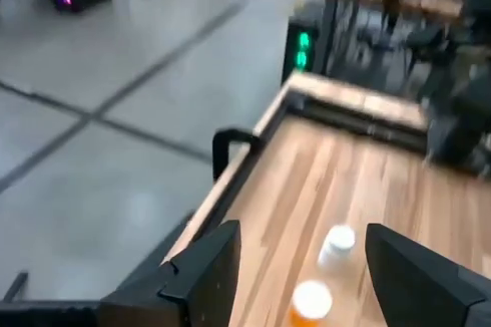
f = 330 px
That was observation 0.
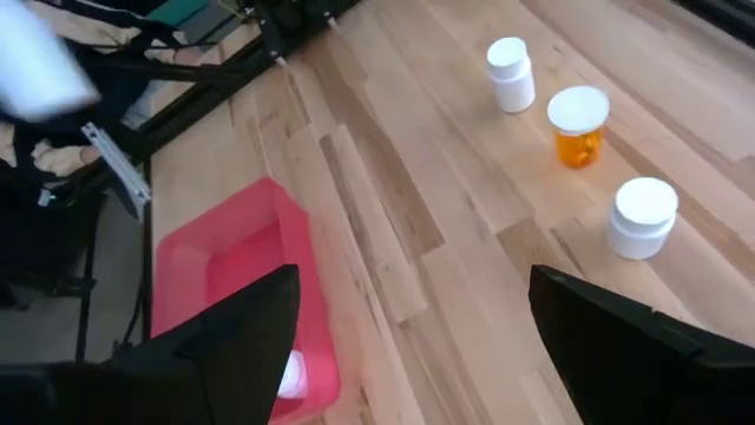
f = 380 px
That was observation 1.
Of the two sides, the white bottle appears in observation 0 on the right.
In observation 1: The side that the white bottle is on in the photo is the right.
